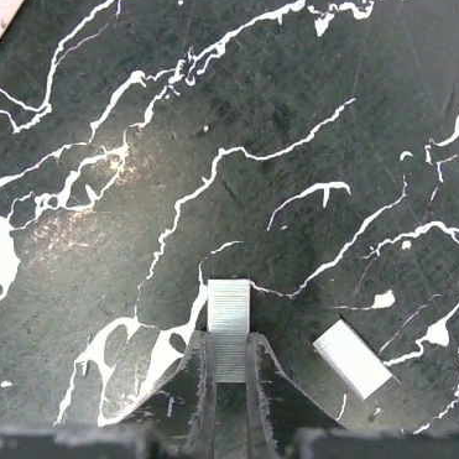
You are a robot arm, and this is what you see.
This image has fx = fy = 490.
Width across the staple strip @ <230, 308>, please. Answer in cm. The staple strip @ <230, 308>: about 1.3 centimeters.
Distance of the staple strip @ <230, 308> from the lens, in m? I'd estimate 0.151 meters.
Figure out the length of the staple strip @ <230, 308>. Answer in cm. Best guess, 3.2 centimeters.
